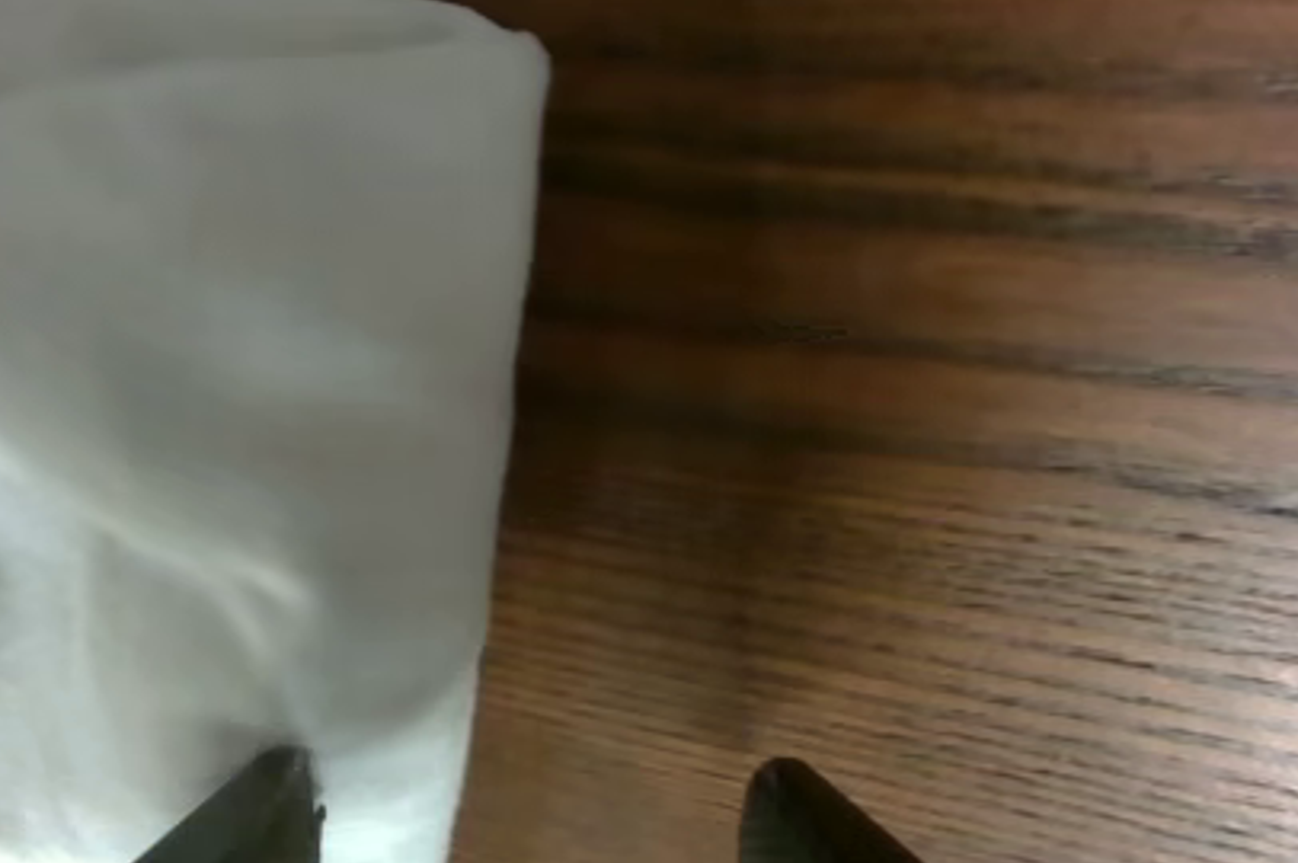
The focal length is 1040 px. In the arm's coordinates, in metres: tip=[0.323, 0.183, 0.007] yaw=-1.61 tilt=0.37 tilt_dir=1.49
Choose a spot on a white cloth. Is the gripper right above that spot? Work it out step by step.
White cloth: pixel (20, 190)
Where the gripper would land: (585, 697)
Offset right in the image ≈ -0.043 m
Offset up in the image ≈ 0.053 m
Image right, in the arm's axes = (cos(yaw), sin(yaw)) = (cos(-1.61), sin(-1.61)) = (-0.039, -0.999)
Image up, in the arm's axes = (-sin(yaw), cos(yaw)) = (0.999, -0.039)
Move = offset right * image right + offset up * image up = -0.043 * (-0.039, -0.999) + 0.053 * (0.999, -0.039) = (0.055, 0.041) m
Target = tip + move = (0.323, 0.183) + (0.055, 0.041) = (0.378, 0.224) m
Distance to move = sqrt(0.055^2 + 0.041^2) = 0.069 m
Lined up (within 0.02 m)? 0.069 >= 0.02, so no
